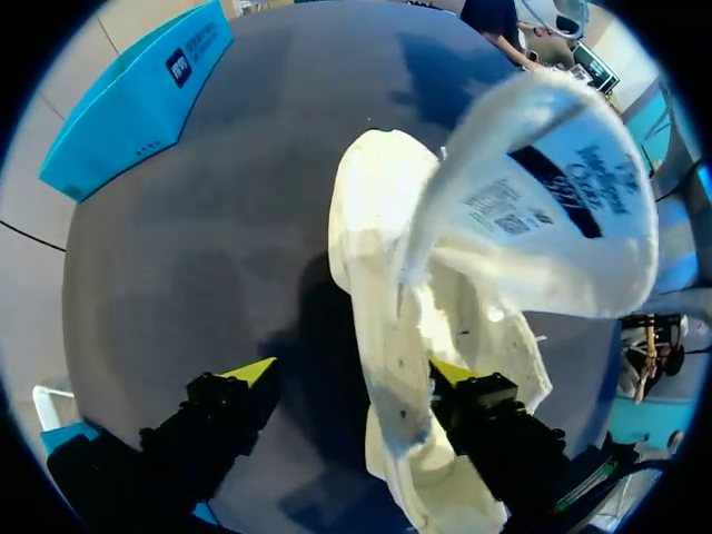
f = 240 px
how much deeper in the frame is the spot at (160, 213) than the spot at (298, 445)
In centimeters, please. No need to be exact.

3 centimeters.

how much deeper in the frame is the spot at (174, 253) than the spot at (333, 473)
In centimeters, please. No need to be exact.

3 centimeters.

how much deeper in the frame is the spot at (214, 224) than the spot at (332, 447)
In centimeters, please. No need to be exact.

3 centimeters.

From the camera's point of view, is the spot at (247, 145) more than 10 centimeters away? Answer yes or no.

Yes

how far between the spot at (333, 473) and the spot at (214, 224)
In centimeters, please. No need to be exact.

Somewhere around 25 centimeters.

